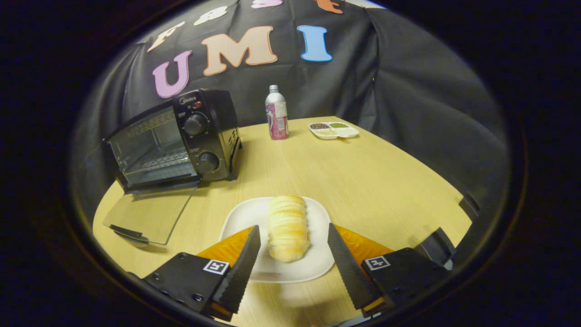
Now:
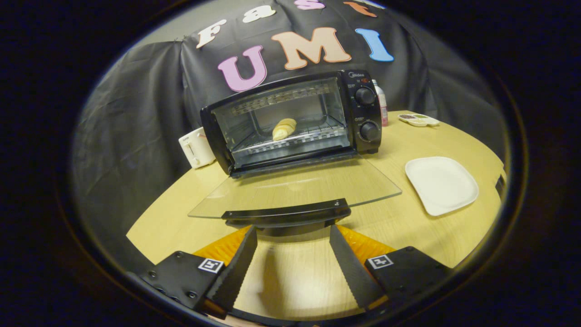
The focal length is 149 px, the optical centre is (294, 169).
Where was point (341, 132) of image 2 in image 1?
[188, 161]
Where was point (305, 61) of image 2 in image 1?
[224, 66]
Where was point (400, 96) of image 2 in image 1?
[327, 100]
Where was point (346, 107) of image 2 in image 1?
[182, 137]
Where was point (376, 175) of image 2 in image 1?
[208, 210]
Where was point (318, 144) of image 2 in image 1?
[175, 171]
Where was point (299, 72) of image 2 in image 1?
[216, 77]
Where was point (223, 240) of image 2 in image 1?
on the gripper
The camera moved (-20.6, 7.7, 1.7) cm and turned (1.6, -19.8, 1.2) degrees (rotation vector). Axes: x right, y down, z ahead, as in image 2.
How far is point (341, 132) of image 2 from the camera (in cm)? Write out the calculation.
Same point in image 1: (188, 161)
Lens distortion: too large to triangulate
Depth ≈ 27.7 cm
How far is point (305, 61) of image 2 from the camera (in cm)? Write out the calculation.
Same point in image 1: (224, 66)
Lens distortion: too large to triangulate
Depth ≈ 53.4 cm
